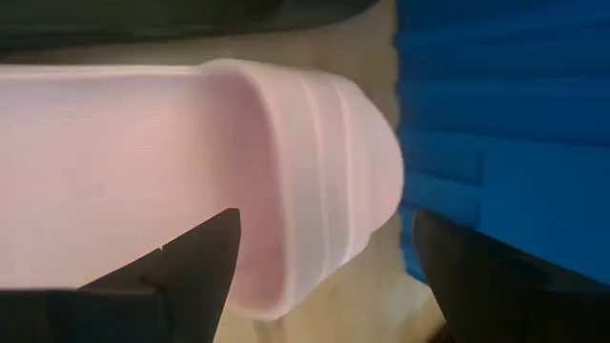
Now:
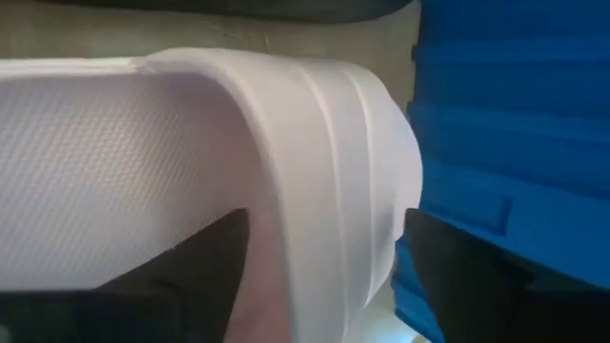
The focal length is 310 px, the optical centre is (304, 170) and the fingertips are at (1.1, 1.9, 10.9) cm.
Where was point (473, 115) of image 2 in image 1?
[446, 85]
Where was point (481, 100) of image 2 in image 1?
[451, 72]
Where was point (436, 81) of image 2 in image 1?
[414, 61]
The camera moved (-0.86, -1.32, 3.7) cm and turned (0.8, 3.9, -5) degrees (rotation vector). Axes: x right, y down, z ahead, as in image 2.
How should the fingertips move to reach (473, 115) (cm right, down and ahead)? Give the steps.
Match in image 1: (446, 85)
Lens distortion: small
Corrected for the turn = (446, 85) rotated by (-0.8, -3.9, 5) degrees = (427, 103)
Parallax in x = 427 - 473 = -46 px
Pixels from centre = 427 - 304 = 123 px
Depth = (focal length · move right - pixels from centre · move ahead) / parallax = (310 · (-0.86) - 123 · 3.7) / (-46) = (-266.6 - 455.1) / (-46) = -721.7 / (-46) = 15.7 cm
Right of the camera = (x - centre x) · depth / focal length = (473 - 304) · 15.7 / 310 = 8.6 cm
Down from the camera = (y - centre y) · depth / focal length = (115 - 170) · 15.7 / 310 = -2.8 cm
Offset = (right, down, depth) - fingertips = (8.6, -2.8, 15.7) - (1.1, 1.9, 10.9) = (7.5, -4.7, 4.8) cm
Would the fingertips close on that exact spot? no
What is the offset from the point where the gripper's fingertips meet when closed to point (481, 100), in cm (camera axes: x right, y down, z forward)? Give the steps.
Match in image 1: (451, 72)
Lens distortion: small
Corrected for the turn = (451, 72) rotated by (-0.8, -3.9, 5) degrees = (433, 91)
Parallax in x = 433 - 481 = -48 px
Pixels from centre = 433 - 304 = 129 px
Depth = (focal length · move right - pixels from centre · move ahead) / parallax = (310 · (-0.86) - 129 · 3.7) / (-48) = (-266.6 - 477.3) / (-48) = -743.9 / (-48) = 15.5 cm
Right of the camera ≈ 9.0 cm
Down from the camera ≈ -3.5 cm
Offset = (right, down, depth) - fingertips = (9.0, -3.5, 15.5) - (1.1, 1.9, 10.9) = (7.9, -5.4, 4.6) cm
Would the fingertips close on that exact spot? no
